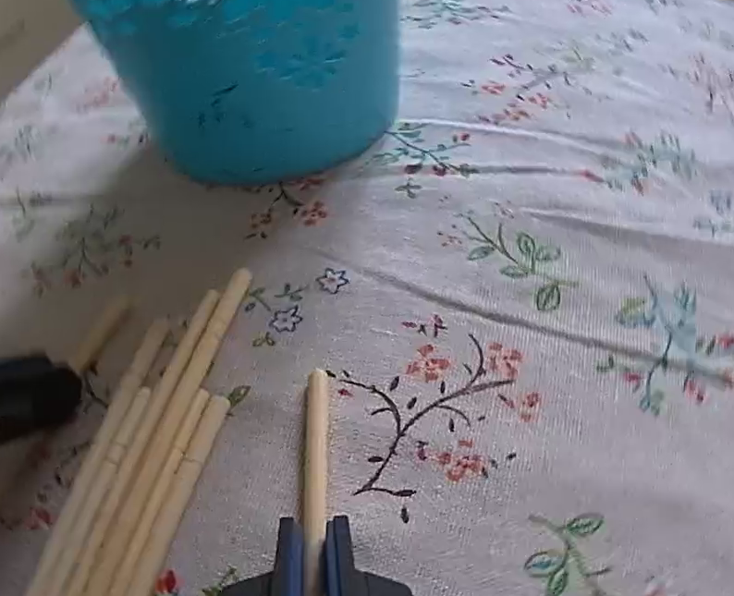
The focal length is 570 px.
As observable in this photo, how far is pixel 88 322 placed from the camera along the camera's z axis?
174 millimetres

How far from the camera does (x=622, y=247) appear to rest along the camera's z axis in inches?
6.62

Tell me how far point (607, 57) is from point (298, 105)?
0.159 m

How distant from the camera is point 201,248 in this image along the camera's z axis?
0.188 meters

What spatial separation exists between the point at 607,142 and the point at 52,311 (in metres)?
0.212

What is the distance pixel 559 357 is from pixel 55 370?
0.139m

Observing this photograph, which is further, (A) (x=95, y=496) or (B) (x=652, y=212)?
(B) (x=652, y=212)

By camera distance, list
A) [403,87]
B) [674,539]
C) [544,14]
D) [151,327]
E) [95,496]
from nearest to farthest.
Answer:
[674,539], [95,496], [151,327], [403,87], [544,14]

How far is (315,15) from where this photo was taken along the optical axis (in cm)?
15.5

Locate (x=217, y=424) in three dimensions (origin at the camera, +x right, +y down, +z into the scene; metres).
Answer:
(-0.040, 0.033, 0.145)

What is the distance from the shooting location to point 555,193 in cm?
18.5

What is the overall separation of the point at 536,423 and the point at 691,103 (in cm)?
17.7

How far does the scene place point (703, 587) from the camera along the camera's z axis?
104 mm

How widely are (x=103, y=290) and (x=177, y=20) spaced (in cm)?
9.4

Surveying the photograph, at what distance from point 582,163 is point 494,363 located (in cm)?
9.3

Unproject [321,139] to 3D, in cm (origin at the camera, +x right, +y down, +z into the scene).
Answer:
(-1.5, -5.6, 19.4)

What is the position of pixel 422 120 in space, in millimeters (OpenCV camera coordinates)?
(22, -71, 217)

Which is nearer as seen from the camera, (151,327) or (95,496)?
(95,496)

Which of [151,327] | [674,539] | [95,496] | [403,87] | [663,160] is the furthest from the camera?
[403,87]

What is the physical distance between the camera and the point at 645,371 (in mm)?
141

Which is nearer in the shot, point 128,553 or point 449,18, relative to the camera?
point 128,553

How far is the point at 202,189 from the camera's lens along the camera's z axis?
0.207 m

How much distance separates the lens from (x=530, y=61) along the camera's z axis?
9.43 inches
